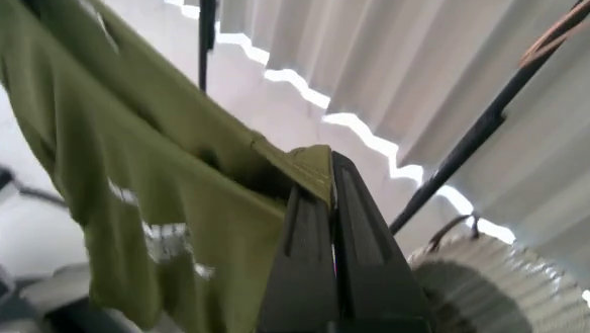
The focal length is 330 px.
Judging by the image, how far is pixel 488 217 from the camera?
1.30 m

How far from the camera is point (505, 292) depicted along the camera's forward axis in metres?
0.83

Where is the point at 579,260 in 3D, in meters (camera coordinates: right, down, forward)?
(1.010, 0.334, 1.133)

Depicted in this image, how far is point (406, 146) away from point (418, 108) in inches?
6.64

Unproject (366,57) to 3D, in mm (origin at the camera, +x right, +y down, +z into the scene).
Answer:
(291, -447, 1340)

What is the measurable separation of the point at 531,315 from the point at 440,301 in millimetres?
229

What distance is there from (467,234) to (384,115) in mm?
776

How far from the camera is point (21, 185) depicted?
103.2cm

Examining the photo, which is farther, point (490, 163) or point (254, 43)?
point (254, 43)

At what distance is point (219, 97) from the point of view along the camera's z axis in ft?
4.93

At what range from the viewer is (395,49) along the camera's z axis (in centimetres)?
124.2

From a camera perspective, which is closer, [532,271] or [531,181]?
[532,271]

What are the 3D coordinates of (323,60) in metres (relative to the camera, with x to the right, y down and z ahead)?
(0.130, -0.481, 1.487)

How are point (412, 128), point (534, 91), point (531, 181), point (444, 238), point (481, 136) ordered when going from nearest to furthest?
1. point (481, 136)
2. point (444, 238)
3. point (534, 91)
4. point (531, 181)
5. point (412, 128)

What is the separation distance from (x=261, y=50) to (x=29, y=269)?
1.33 metres

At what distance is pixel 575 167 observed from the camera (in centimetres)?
103.2

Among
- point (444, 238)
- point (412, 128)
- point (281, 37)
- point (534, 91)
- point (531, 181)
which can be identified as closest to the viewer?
point (444, 238)

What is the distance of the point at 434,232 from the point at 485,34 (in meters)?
0.73

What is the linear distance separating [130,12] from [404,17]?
143.8cm

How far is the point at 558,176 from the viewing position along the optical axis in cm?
107.7

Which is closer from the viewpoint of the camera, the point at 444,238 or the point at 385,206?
the point at 444,238

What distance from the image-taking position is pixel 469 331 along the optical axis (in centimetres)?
92.5

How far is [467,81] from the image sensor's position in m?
1.11
